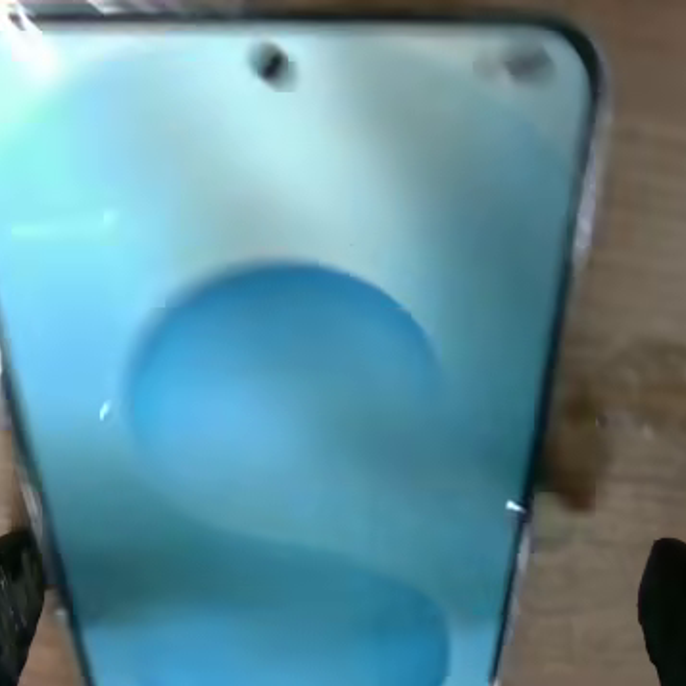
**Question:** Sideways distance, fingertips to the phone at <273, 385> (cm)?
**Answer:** 0.9 cm left

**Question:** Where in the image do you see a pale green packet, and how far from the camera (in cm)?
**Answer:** I don't see a pale green packet.

